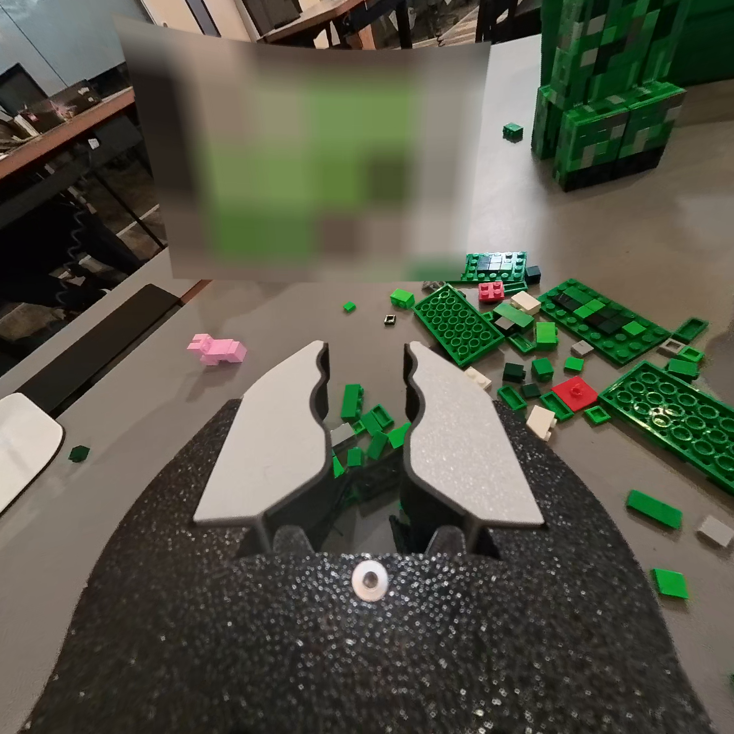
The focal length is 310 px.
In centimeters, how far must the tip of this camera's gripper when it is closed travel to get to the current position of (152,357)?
26.8

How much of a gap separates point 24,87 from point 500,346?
2.710m

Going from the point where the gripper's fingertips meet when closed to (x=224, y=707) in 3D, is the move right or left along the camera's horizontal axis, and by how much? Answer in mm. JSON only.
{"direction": "left", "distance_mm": 18}

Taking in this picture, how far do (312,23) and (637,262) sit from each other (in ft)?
8.153

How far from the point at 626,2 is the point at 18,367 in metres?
0.668

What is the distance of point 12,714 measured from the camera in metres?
0.156

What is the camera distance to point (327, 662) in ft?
0.136

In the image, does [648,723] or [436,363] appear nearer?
[648,723]

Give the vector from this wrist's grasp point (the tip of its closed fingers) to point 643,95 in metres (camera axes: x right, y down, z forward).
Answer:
(0.198, -0.185, 0.077)

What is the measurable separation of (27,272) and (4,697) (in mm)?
1863

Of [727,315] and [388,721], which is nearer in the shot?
[388,721]

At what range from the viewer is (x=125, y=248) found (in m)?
1.677

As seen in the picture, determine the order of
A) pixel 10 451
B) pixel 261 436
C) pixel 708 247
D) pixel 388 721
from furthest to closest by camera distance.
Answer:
pixel 10 451
pixel 708 247
pixel 261 436
pixel 388 721

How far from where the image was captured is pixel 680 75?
0.290 metres

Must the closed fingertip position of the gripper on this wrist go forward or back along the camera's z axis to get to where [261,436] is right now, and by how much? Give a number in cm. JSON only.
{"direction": "back", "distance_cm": 6.3}

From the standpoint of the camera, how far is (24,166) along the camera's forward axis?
1063 millimetres

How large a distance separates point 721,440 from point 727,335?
64 mm

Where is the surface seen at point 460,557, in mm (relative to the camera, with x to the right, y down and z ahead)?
(16, 32, 53)

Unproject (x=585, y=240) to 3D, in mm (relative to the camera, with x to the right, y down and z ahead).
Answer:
(159, -92, 224)

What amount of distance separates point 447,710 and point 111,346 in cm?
42.7

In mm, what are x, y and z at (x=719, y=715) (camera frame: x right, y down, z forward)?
(109, 108, 95)

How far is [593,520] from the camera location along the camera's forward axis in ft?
0.204

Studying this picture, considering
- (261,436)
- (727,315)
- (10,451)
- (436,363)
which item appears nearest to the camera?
(261,436)

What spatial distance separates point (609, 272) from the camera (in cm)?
20.1

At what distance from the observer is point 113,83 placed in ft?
8.702

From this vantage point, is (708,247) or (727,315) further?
(708,247)

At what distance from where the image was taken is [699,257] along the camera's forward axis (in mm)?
188
